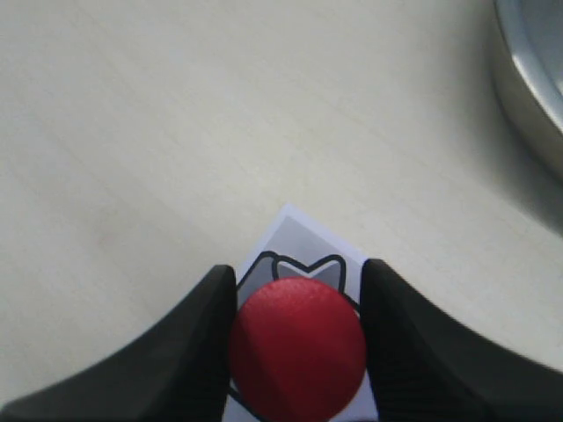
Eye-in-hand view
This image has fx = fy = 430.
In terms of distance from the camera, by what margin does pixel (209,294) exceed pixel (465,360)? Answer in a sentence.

Depth difference is 1.1 in.

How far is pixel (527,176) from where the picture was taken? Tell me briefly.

Estimated at 6.3 in.

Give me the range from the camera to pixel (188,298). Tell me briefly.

3.8 in.

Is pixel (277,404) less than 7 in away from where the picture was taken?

yes

